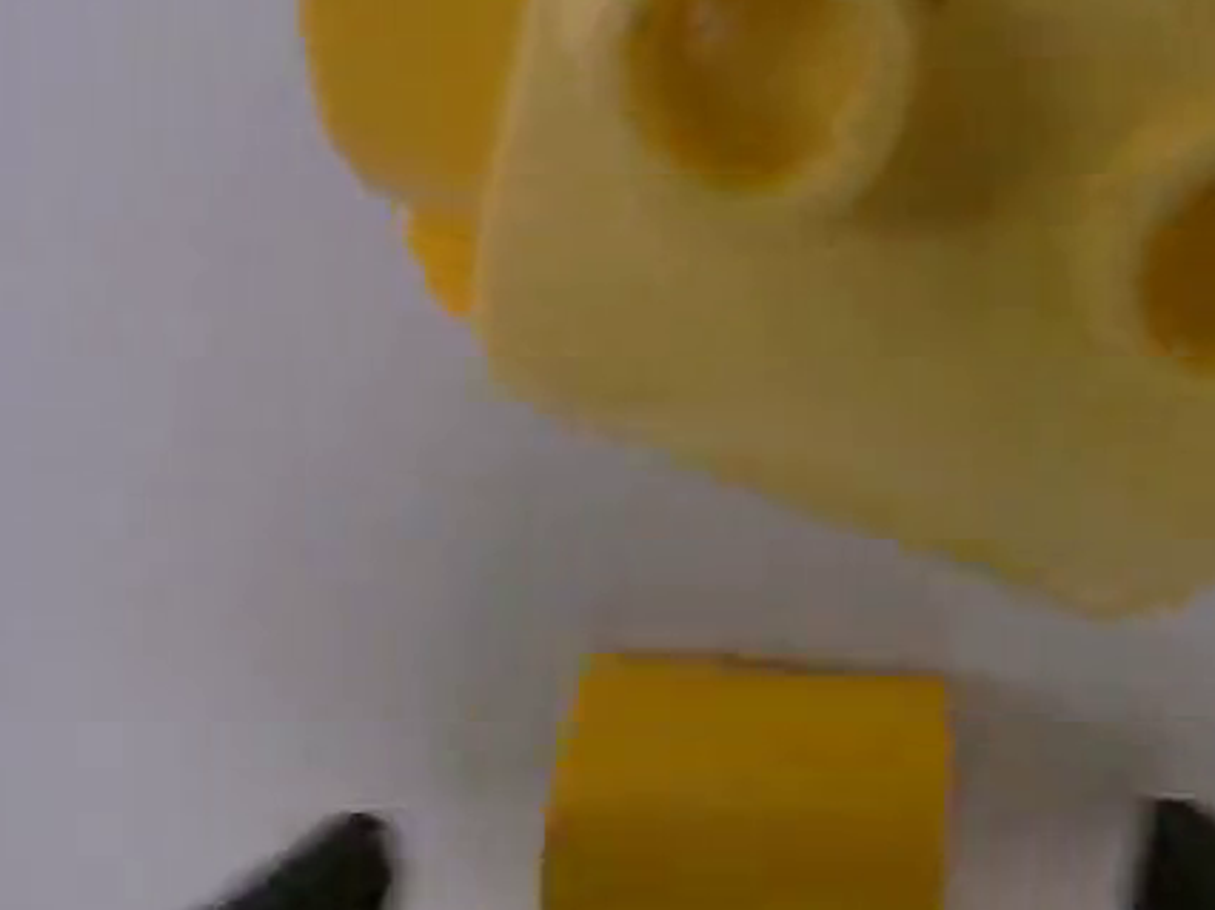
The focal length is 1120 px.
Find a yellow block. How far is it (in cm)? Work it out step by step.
Position in the image: (745, 820)
Edges: (542, 890), (938, 909)
Apparent span = sqrt((938 - 542)**2 + (909 - 890)**2) = 396 px
True span ~ 2.9 cm
Distance from the camera = focal length * true span / apparent span = 1120 * 2.9 / 396 = 8.2 cm
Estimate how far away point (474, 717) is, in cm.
10.5
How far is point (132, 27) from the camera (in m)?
0.08
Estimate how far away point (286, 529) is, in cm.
9.7
